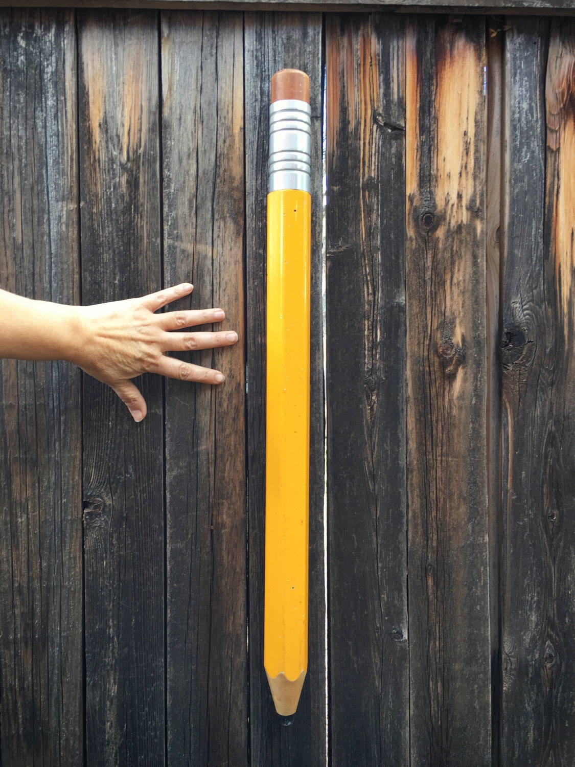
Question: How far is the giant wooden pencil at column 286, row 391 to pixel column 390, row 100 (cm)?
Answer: Around 37.8 cm, point to point.

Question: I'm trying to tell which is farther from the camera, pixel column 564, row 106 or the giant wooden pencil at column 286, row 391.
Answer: Pixel column 564, row 106 lies farther out.

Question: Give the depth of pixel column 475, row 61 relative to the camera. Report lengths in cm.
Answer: It's about 61.7 cm away.

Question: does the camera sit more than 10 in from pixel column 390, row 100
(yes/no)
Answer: yes

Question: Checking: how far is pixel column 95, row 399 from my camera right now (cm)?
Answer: I'd estimate 61.6 cm.

